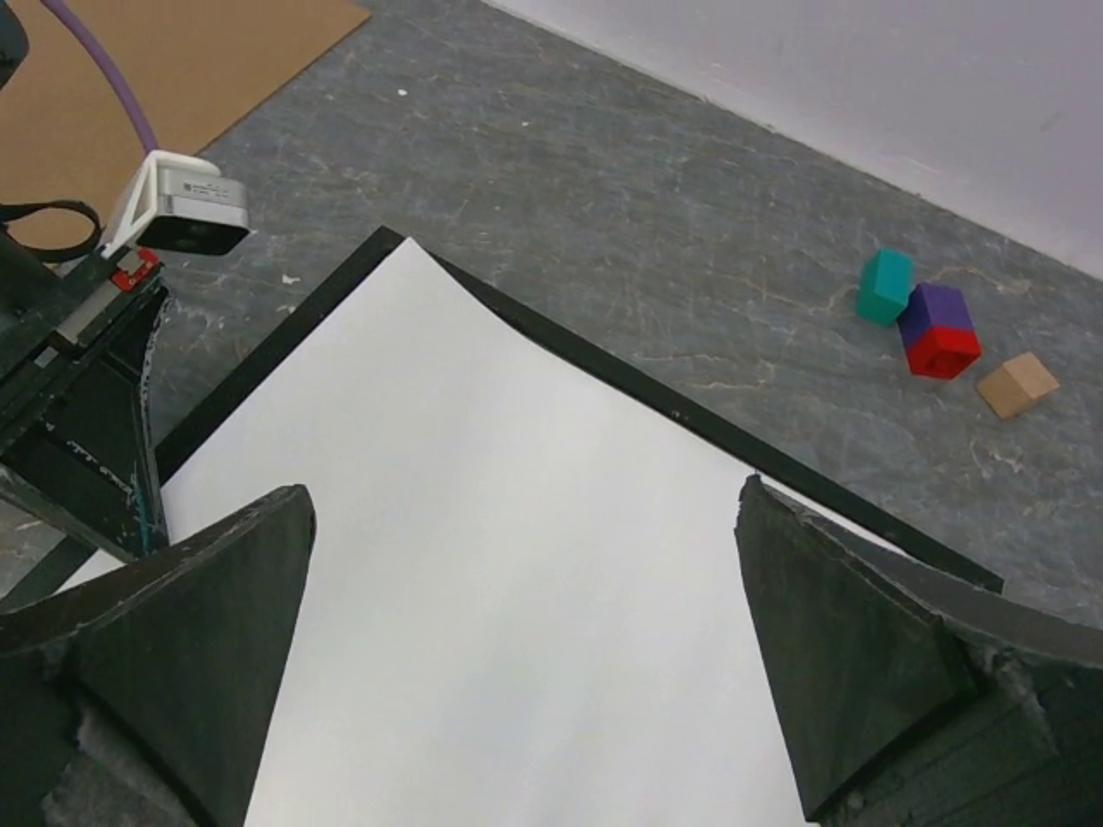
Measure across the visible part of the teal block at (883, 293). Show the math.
Physical size ~ 5.3 cm
Endpoints: (875, 322), (895, 252)
Size in the image = sqrt((895 - 875)**2 + (322 - 252)**2) = 73 px
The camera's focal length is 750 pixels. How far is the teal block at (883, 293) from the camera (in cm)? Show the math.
Distance from the camera = focal length * physical size / size in the image = 750 * 5.3 / 73 = 54.5 cm
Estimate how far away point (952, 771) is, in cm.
7.3
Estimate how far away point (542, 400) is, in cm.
45.4
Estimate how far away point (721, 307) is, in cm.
51.7
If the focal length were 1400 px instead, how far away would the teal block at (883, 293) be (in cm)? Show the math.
Distance from the camera = focal length * physical size / size in the image = 1400 * 5.3 / 73 = 101.6 cm
